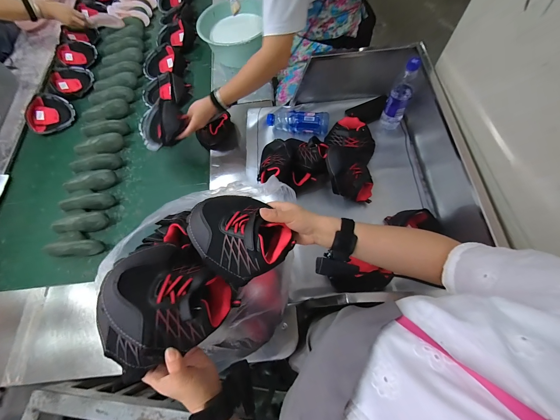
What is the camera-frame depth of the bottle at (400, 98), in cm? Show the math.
Edges: (417, 57), (385, 128)
Physical size across the view ≈ 23.9 cm
Size in the image = √((417 - 385)² + (128 - 57)²) = 78 px
Focal length ≈ 240 px
Distance from the camera = focal length · physical size / size in the image = 240 · 23.9 / 78 = 73.5 cm
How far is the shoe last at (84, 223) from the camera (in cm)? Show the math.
Edges: (51, 225), (110, 220)
Physical size across the view ≈ 19.6 cm
Size in the image = √((110 - 51)² + (225 - 220)²) = 59 px
Distance from the camera = focal length · physical size / size in the image = 240 · 19.6 / 59 = 79.7 cm
